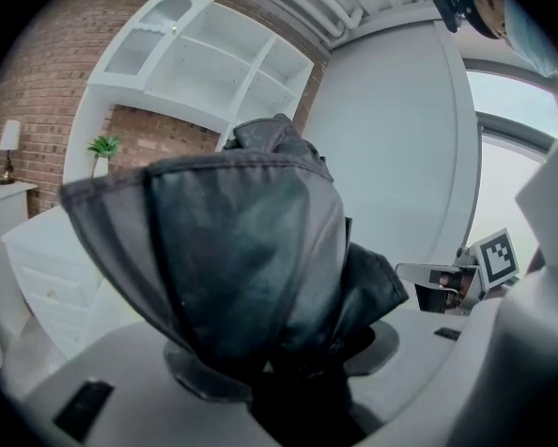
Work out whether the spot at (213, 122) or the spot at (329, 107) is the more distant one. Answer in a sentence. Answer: Of the spot at (213, 122) and the spot at (329, 107), the camera is farther from the spot at (329, 107).
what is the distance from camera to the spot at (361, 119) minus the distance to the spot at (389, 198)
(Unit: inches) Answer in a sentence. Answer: The spot at (361, 119) is farther from the camera than the spot at (389, 198) by 5.3 in.
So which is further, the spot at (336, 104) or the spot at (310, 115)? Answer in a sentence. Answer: Of the spot at (336, 104) and the spot at (310, 115), the camera is farther from the spot at (310, 115).
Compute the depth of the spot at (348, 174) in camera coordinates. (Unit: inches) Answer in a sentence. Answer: The spot at (348, 174) appears at a camera distance of 29.1 in.
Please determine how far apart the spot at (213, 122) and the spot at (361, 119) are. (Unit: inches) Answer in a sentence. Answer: The direct distance between the spot at (213, 122) and the spot at (361, 119) works out to 33.4 in.
